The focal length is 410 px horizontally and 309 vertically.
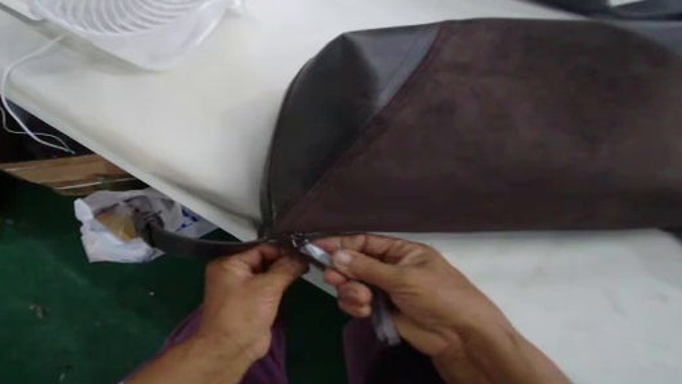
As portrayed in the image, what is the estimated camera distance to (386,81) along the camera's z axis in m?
0.286

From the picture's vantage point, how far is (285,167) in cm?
30.5

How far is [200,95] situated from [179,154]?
0.257 ft

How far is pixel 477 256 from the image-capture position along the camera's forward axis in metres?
0.387

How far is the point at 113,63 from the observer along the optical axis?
0.353 metres

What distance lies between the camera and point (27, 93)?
0.348 metres

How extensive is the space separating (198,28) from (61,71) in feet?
0.487

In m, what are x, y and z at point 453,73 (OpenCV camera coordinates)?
(0.070, -0.104, 0.303)

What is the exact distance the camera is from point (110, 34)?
30.3 centimetres

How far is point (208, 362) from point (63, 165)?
0.675 metres

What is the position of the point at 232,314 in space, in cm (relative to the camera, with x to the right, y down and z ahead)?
(-7.6, 11.6, 29.7)

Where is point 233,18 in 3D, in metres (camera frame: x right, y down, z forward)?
(-0.108, -0.245, 0.412)

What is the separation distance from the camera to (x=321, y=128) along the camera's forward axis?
0.972ft

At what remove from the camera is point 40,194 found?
0.996 metres

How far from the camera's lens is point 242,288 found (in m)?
0.310

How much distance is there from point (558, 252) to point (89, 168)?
80.6cm
